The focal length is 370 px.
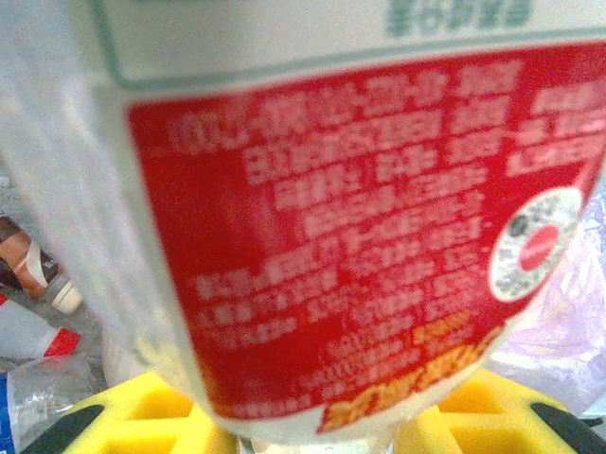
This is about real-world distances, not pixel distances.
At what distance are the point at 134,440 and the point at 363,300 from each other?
0.140 feet

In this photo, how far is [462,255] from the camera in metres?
0.058

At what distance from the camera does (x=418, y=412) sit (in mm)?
62

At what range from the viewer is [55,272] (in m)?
0.310

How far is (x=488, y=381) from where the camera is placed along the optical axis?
0.228 feet

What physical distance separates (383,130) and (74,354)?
352 millimetres

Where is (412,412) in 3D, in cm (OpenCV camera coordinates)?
(1.8, 3.1, 6.2)

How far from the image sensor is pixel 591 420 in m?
0.362

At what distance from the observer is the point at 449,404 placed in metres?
0.071

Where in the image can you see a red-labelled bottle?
(360, 237)

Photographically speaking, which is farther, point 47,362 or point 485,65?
point 47,362

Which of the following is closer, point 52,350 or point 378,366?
point 378,366

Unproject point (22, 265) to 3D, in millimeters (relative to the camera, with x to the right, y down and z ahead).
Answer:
(-231, 31, 297)

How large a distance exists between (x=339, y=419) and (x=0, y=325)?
1.020 ft

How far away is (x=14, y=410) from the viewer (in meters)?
0.229

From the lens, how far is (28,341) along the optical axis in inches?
10.96

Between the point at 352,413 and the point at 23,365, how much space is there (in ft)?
1.013
